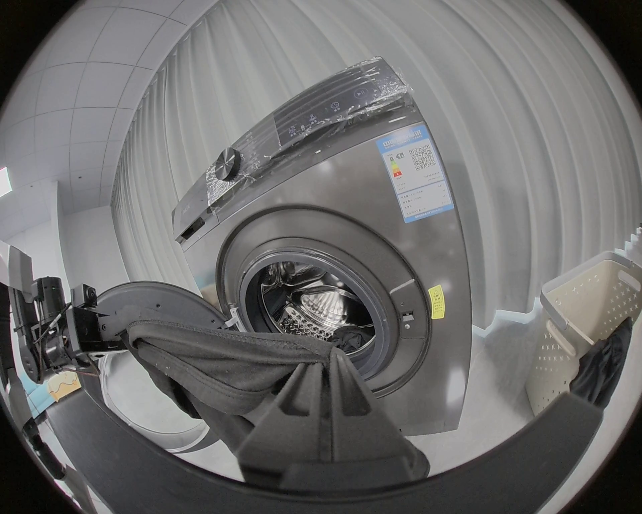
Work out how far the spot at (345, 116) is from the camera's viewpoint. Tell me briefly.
The estimated depth of the spot at (345, 116) from the camera is 17.9 cm.
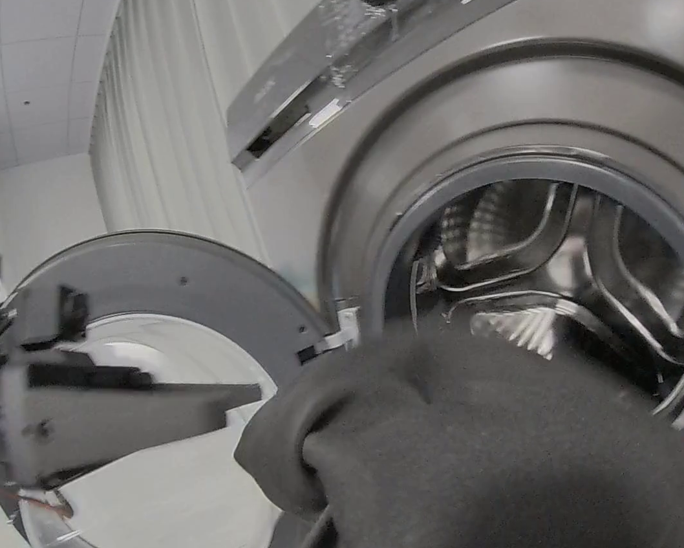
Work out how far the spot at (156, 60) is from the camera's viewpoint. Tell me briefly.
The estimated depth of the spot at (156, 60) from the camera is 155.4 cm.
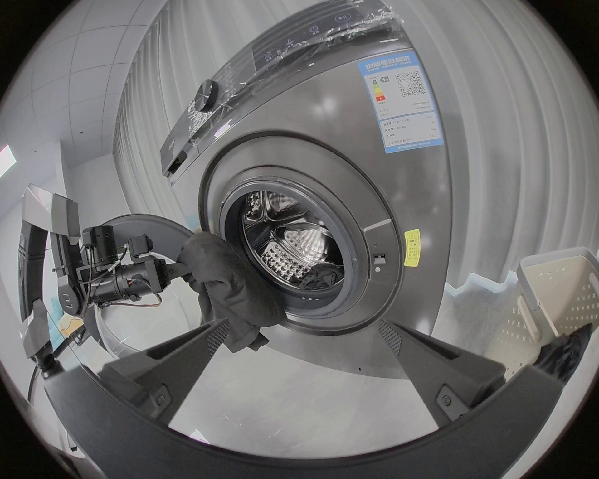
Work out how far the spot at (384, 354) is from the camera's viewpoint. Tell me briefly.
The estimated depth of the spot at (384, 354) from the camera is 31.2 cm.
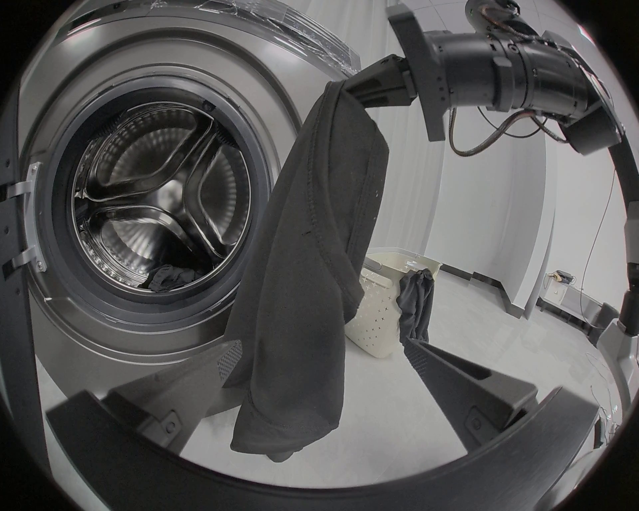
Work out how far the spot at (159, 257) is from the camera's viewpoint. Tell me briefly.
The estimated depth of the spot at (159, 257) from the camera is 38.0 cm.
